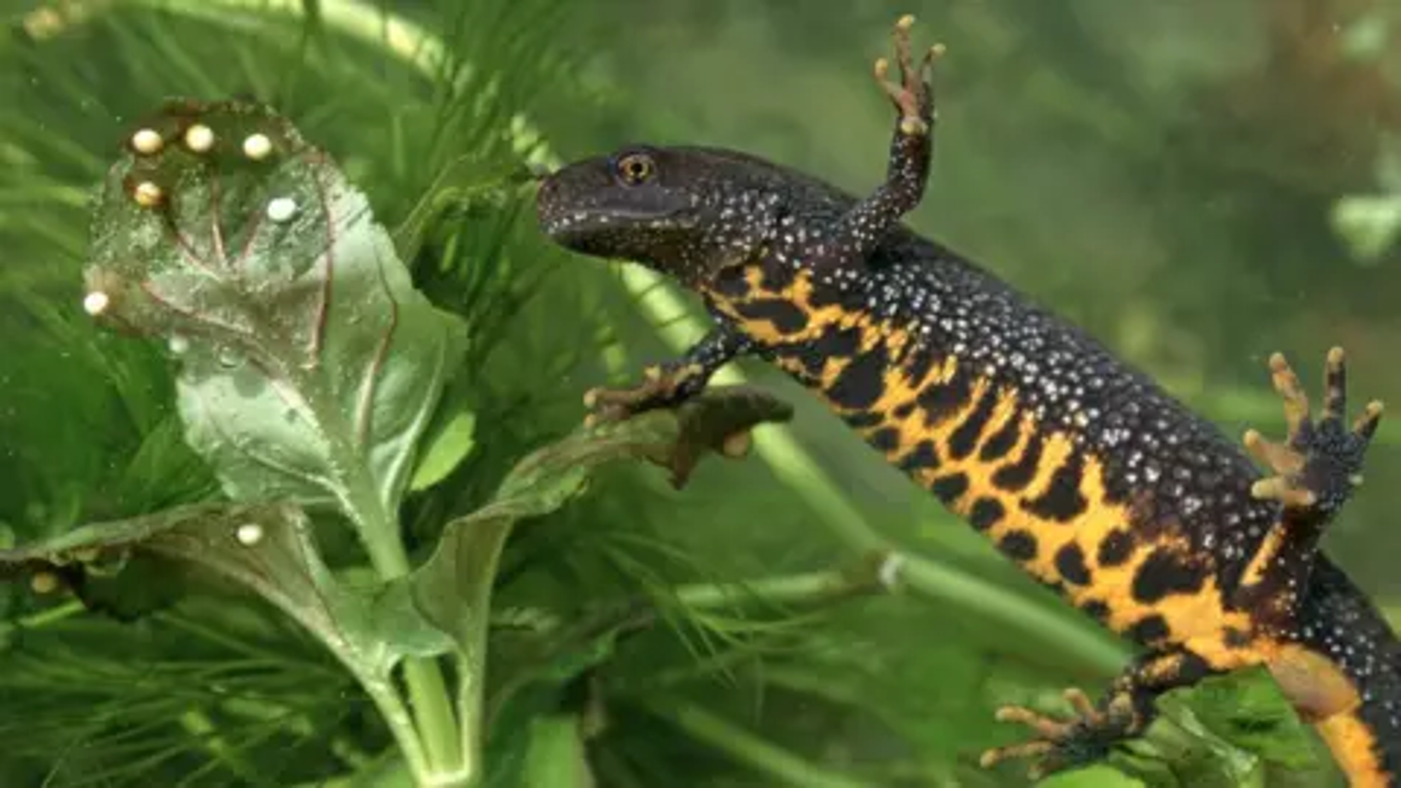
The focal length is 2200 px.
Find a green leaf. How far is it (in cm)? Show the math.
Location: (272, 307)
Edges: (147, 121), (398, 500)
Size in the image = sqrt((398 - 147)^2 + (500 - 121)^2) = 455 px
Physical size: about 3.8 cm
Depth = focal length * physical size / size in the image = 2200 * 3.8 / 455 = 18.4 cm
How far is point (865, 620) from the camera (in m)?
0.270
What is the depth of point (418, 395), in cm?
19.1
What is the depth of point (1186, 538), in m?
0.218
